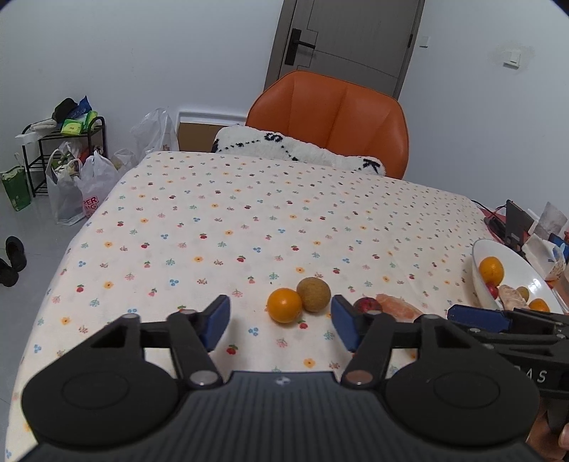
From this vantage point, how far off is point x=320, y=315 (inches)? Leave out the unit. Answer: 8
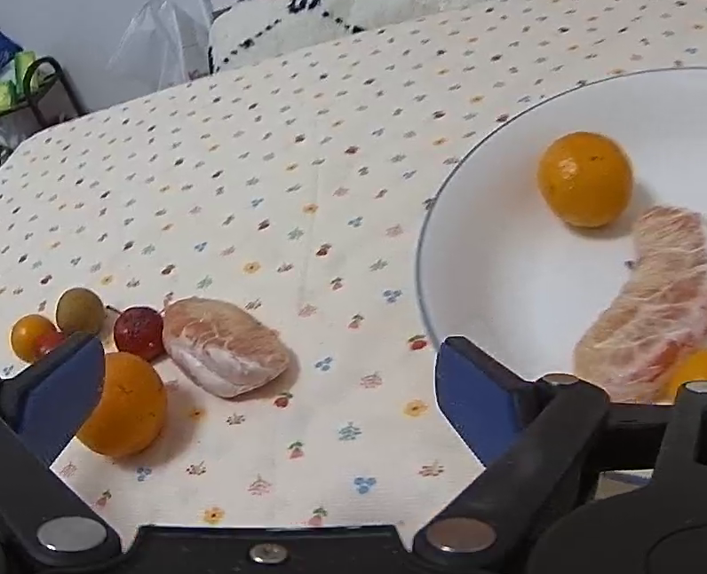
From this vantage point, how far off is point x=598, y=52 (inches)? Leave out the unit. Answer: 15
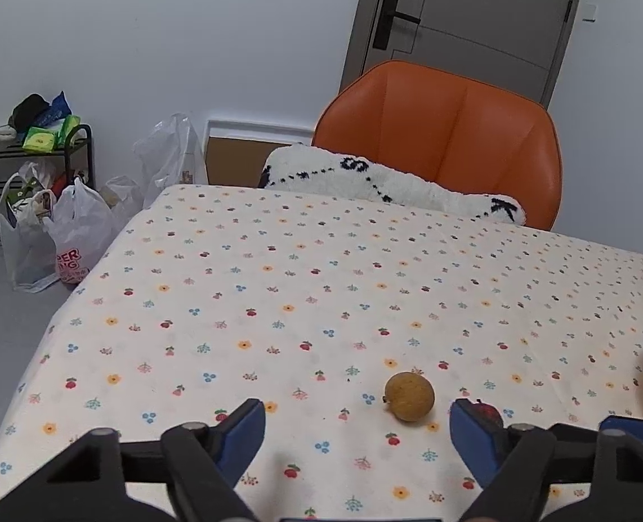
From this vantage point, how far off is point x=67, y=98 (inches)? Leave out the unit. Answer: 56
